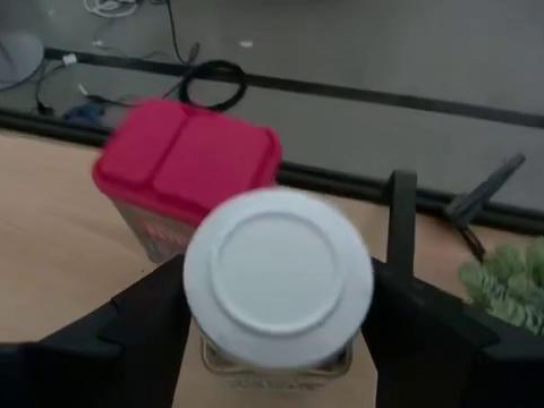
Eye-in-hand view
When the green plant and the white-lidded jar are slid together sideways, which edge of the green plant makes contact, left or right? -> left
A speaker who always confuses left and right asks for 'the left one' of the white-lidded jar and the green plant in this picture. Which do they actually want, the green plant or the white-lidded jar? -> the green plant
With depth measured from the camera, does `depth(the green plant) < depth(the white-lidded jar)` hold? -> no
